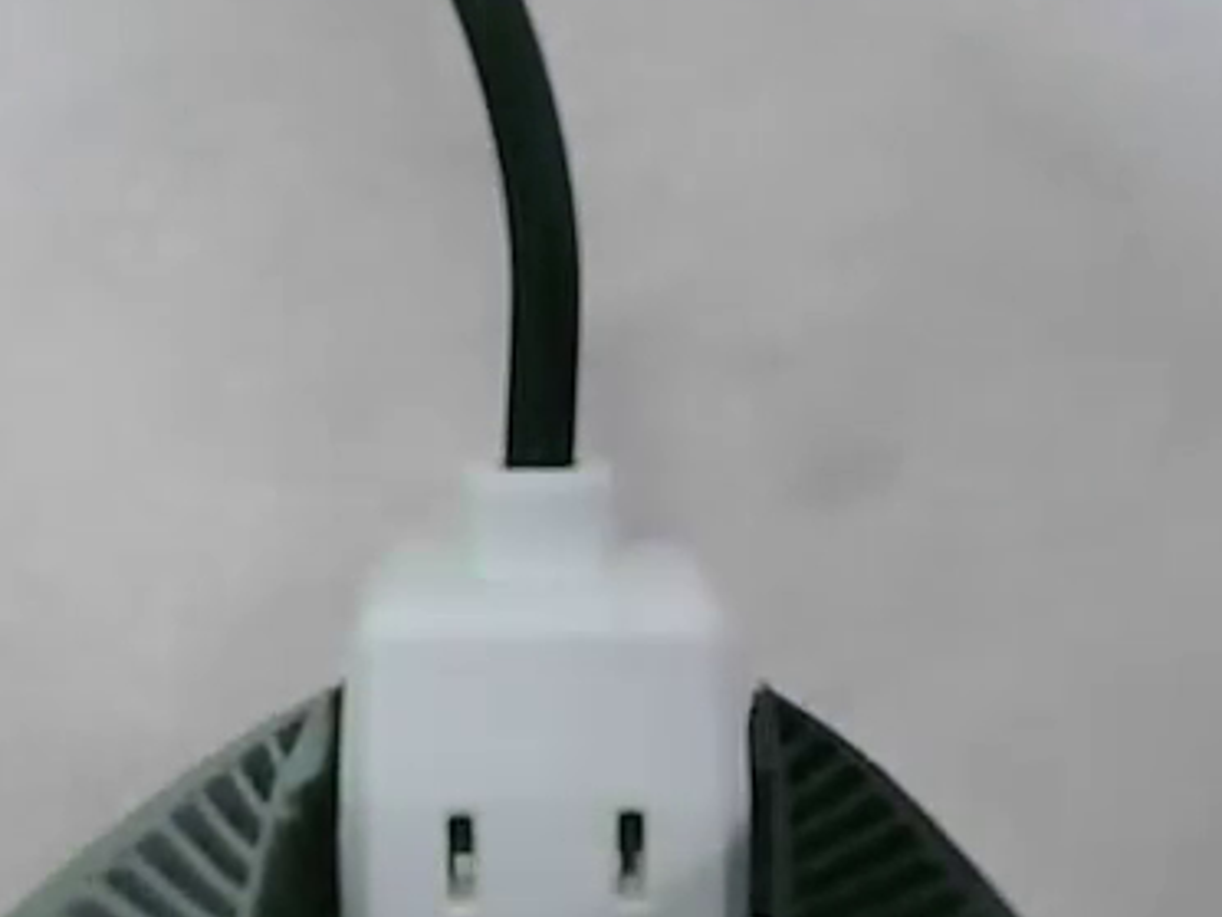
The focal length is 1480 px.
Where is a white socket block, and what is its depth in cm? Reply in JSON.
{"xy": [546, 695], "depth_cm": 11.1}
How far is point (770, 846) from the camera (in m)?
0.110
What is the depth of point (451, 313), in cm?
14.9
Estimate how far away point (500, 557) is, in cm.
11.5
